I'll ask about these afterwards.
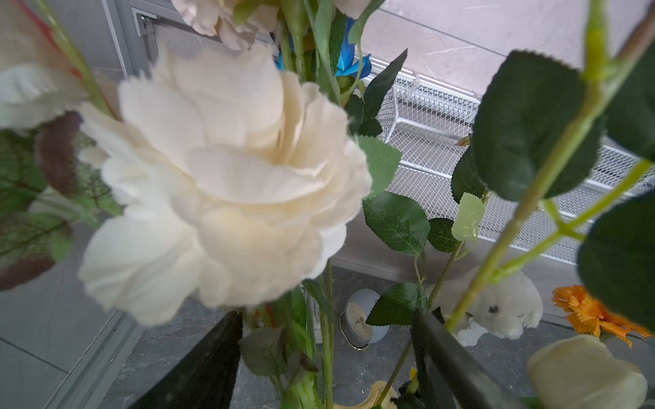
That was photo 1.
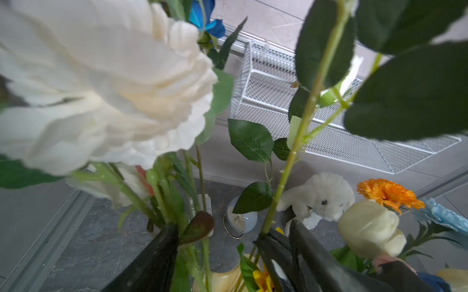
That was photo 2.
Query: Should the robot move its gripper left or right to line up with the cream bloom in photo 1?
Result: right
